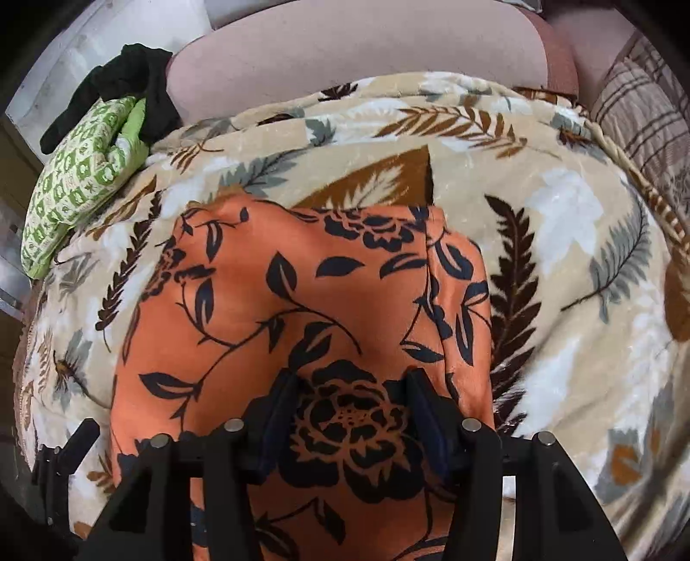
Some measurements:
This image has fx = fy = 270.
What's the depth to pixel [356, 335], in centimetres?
Looks like 11 centimetres.

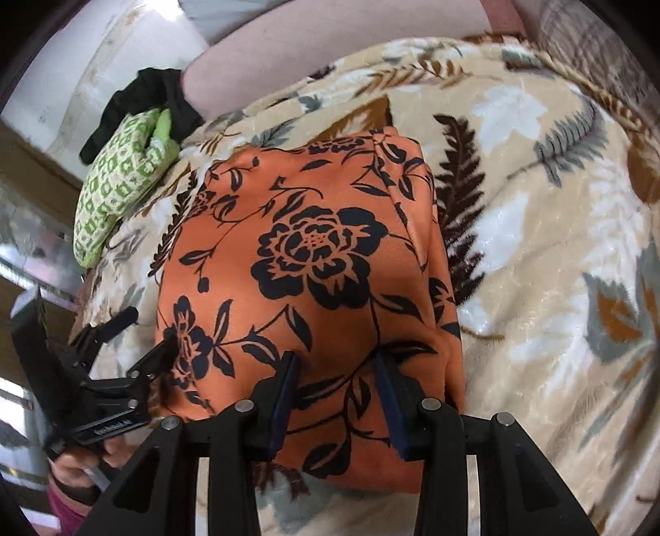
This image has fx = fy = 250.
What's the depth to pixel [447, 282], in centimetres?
Looks like 13 centimetres.

